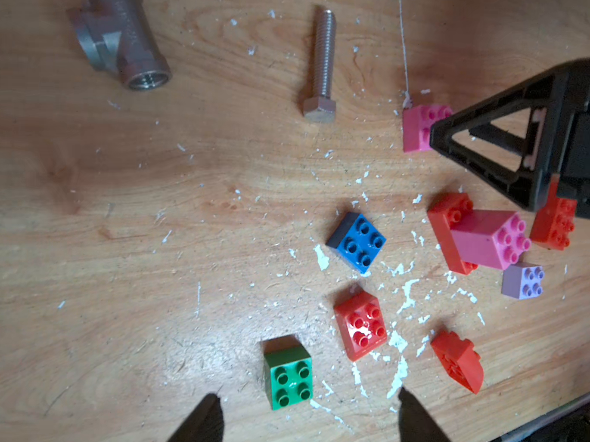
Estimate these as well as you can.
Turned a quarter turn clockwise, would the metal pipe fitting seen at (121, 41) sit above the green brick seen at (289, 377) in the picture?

yes

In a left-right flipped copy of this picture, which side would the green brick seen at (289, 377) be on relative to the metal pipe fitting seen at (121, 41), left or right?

left

